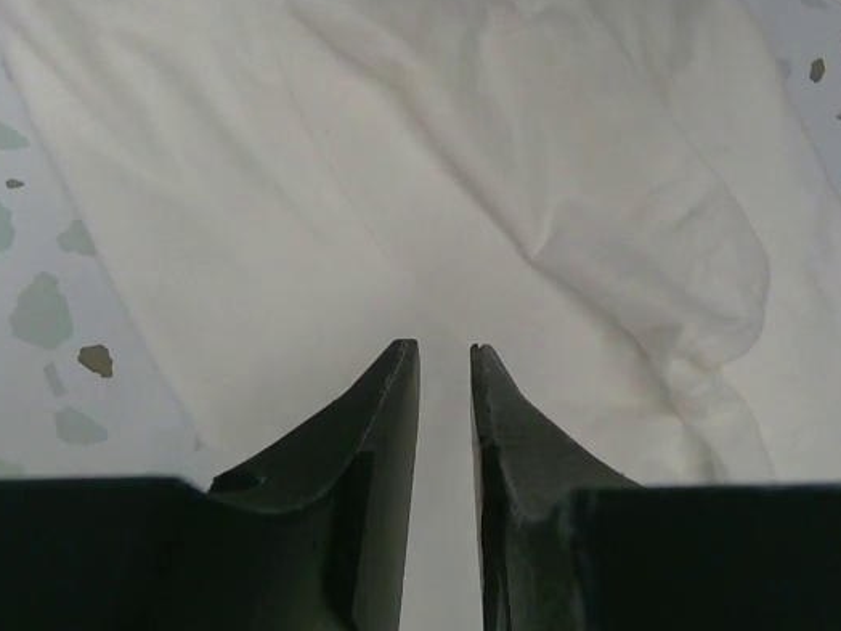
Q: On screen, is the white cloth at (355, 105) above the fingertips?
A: Yes.
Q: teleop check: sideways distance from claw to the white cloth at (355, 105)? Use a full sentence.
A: For the fingers to line up with the white cloth at (355, 105), the hand should shift 1.3in left.
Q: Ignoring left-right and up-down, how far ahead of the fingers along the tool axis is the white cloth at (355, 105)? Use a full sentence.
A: Along the gripper's pointing direction, the white cloth at (355, 105) lies ahead of the fingertips by 4.2in.
